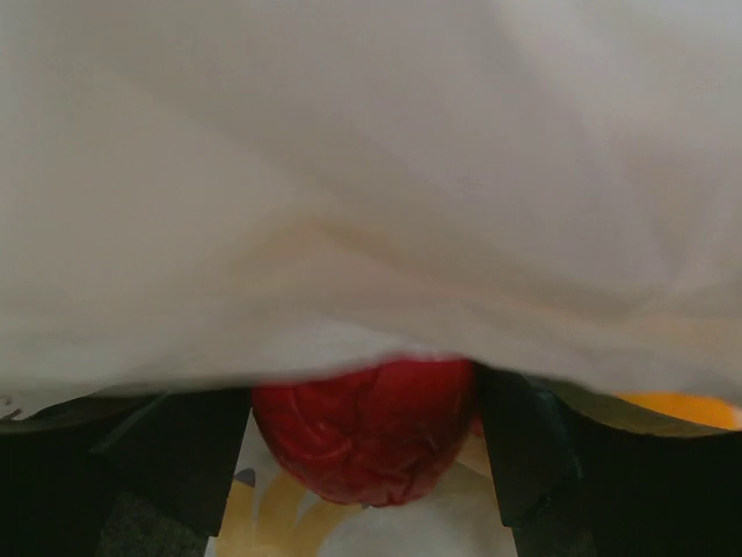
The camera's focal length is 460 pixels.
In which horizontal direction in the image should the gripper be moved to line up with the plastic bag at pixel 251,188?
left
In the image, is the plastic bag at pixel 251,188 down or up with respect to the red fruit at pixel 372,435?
up
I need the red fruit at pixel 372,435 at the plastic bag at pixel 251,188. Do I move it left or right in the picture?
left
